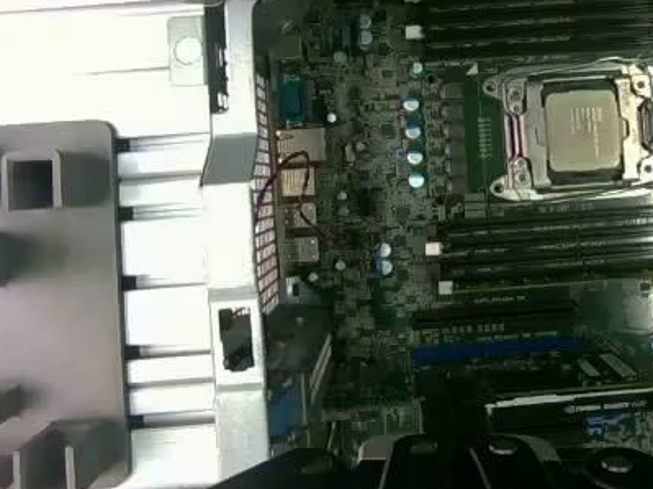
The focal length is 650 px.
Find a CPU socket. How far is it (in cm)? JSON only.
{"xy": [578, 121], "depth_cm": 35.2}
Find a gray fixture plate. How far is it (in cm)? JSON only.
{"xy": [43, 334], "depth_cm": 36.2}
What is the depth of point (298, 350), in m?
0.271
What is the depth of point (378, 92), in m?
0.358
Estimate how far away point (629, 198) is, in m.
0.358
